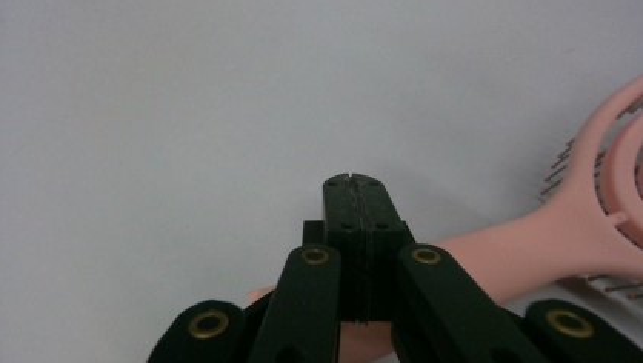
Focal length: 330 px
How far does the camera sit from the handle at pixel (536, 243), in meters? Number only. 0.088
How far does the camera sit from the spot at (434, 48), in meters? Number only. 0.157
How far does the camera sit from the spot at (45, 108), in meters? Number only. 0.173
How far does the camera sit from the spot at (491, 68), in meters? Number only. 0.149
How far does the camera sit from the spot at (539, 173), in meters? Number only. 0.128
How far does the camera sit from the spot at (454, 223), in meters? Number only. 0.125
